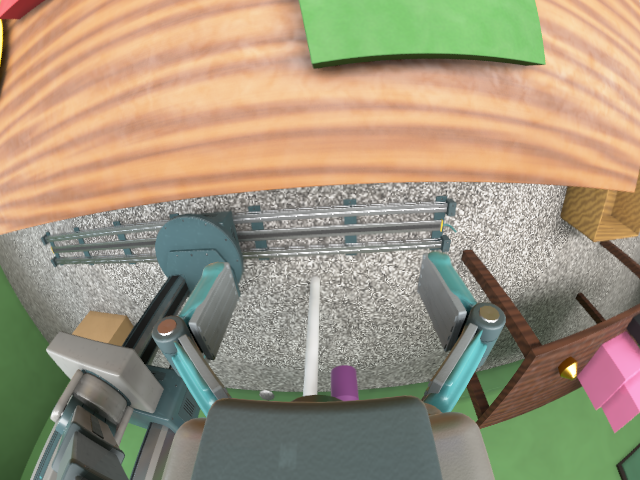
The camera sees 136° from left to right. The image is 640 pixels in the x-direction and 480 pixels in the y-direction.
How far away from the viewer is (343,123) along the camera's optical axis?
1.127ft

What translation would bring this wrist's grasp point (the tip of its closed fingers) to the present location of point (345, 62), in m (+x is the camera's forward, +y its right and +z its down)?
(0.151, 0.029, -0.241)

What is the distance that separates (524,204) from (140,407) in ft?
6.097

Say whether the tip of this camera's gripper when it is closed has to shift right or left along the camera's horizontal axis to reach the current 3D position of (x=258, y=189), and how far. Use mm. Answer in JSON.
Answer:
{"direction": "left", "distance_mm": 95}

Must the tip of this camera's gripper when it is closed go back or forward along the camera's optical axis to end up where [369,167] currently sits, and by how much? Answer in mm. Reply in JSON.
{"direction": "forward", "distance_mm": 238}

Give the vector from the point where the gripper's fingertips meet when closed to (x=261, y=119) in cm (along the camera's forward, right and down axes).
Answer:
(20.6, -8.4, -18.5)

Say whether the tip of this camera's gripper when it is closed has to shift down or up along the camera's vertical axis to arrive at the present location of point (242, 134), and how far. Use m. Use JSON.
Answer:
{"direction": "up", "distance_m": 0.168}

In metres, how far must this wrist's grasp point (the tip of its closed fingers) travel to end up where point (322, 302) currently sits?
1.424

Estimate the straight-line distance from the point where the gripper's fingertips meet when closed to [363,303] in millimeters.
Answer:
1449

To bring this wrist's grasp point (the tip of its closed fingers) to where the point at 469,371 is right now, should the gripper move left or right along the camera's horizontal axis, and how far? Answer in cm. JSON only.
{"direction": "right", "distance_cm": 4.6}

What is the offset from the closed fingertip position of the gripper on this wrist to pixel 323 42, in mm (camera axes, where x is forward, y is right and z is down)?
(115, 1, -243)

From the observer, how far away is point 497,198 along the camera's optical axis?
1188mm

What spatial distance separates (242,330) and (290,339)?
0.322 meters

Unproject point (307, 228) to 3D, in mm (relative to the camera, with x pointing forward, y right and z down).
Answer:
(1263, -59, -54)

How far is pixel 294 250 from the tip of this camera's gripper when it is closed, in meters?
1.178

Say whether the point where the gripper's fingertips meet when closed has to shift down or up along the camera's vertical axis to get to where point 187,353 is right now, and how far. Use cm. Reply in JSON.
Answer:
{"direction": "down", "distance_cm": 2.0}

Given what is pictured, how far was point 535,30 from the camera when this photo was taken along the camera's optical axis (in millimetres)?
208

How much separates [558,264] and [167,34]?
2.275 metres

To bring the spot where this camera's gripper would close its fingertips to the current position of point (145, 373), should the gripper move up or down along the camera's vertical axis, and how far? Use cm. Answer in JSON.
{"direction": "down", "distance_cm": 31.4}

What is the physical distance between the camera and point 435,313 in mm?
110
